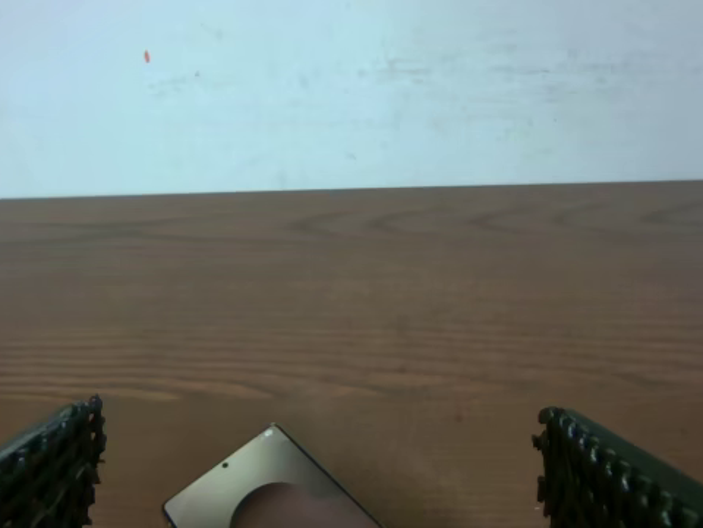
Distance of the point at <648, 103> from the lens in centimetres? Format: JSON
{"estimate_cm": 58.6}
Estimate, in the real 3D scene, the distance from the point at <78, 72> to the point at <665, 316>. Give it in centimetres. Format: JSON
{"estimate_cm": 64.2}
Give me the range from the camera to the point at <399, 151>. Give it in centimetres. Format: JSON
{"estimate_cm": 60.0}
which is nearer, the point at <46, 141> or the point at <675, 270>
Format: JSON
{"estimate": "point at <675, 270>"}
